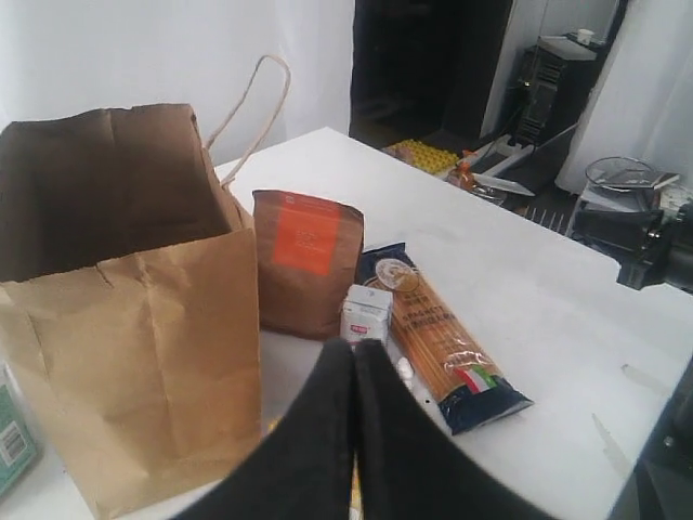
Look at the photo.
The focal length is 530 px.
Prompt: What is the depth value of the point at (685, 111) (m)? Just the number.
Response: 1.859

Prompt: The point at (682, 335) is how far from the camera (m)? Just the number.
Response: 0.672

Prompt: What is the depth value of the point at (193, 285) (m)? Just the number.
Response: 0.338

Prompt: Tell me which of the point at (213, 360) and the point at (641, 446) is more distant from the lens.
Response: point at (641, 446)

Prompt: please estimate depth for the point at (403, 360)
In m, please. Just the number.
Response: 0.598

